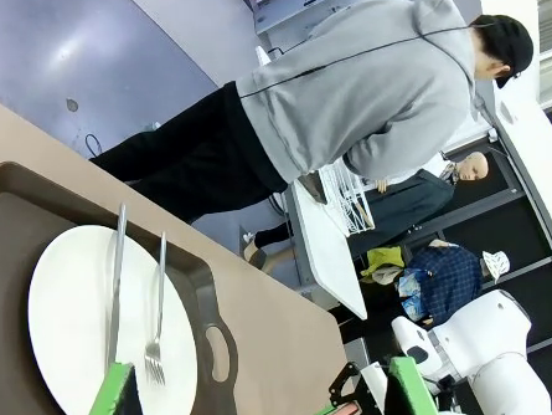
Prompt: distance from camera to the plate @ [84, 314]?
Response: 42.2 centimetres

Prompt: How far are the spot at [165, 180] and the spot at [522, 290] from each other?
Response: 391.5 centimetres

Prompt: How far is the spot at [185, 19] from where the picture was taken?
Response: 353.7 centimetres

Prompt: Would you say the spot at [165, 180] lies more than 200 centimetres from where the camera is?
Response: nope

